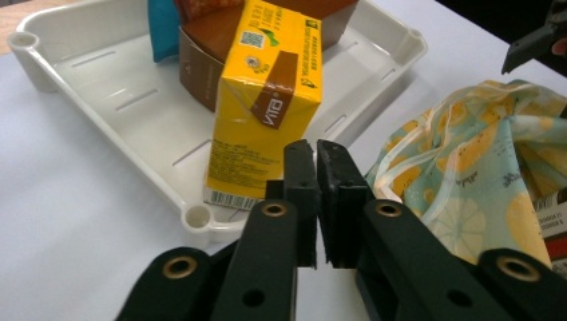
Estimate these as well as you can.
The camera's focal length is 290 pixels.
[request] For this image, determine the depth of the carton at (268, 100). (Unit: inches)
[reply] 4.5
[request] Calculate the distance from point (285, 285) to the carton at (268, 100). (Unit: inches)
[reply] 3.1
[request] Could you figure out which of point (337, 111) and point (26, 234) is farther away?
[reply] point (337, 111)
[request] what depth is point (285, 285) at
(Unit: inches)
[reply] 2.0
